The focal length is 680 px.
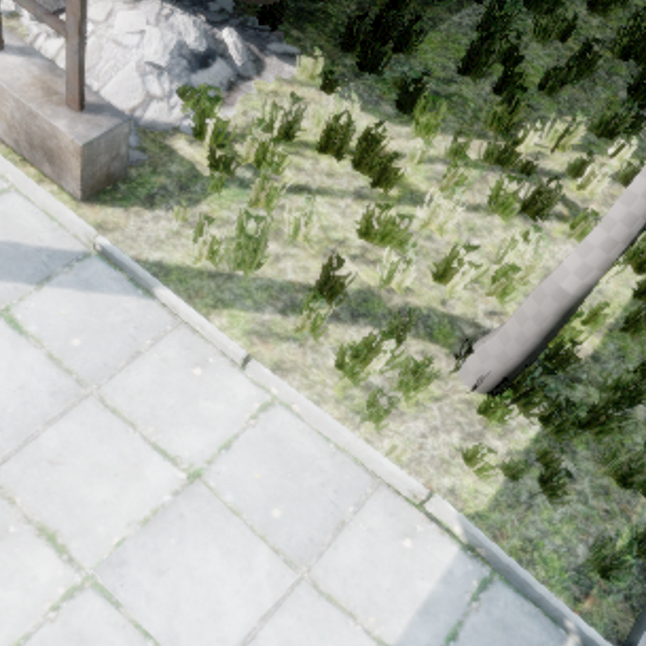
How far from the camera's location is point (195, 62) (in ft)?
23.9

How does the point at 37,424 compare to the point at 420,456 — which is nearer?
the point at 37,424

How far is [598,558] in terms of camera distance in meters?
5.08

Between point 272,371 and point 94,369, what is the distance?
1.39 m

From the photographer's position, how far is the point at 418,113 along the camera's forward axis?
793 centimetres

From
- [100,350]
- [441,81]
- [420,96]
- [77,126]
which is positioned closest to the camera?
[100,350]

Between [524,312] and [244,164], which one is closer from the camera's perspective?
[524,312]

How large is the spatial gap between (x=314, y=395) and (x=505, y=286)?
2243 mm

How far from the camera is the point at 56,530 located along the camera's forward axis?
4020 mm

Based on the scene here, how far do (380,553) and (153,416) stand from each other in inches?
74.2

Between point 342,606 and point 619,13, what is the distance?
10.1 m

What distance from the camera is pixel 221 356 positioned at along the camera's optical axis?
5328 millimetres

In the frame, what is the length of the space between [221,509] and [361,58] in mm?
5842

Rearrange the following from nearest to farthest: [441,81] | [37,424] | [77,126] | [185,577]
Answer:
[185,577] < [37,424] < [77,126] < [441,81]

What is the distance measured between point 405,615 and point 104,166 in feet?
14.3

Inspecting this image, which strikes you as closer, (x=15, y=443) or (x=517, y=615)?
(x=15, y=443)

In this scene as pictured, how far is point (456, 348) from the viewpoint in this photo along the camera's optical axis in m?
6.16

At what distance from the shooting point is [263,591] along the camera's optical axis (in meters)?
4.20

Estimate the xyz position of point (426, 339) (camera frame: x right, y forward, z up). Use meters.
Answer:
(0.84, 6.12, -0.19)

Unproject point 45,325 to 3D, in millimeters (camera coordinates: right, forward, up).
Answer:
(-2147, 5000, -19)

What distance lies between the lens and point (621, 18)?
1125 centimetres

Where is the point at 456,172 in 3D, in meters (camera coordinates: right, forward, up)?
(1.22, 7.30, 1.40)

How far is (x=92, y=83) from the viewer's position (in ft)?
22.4
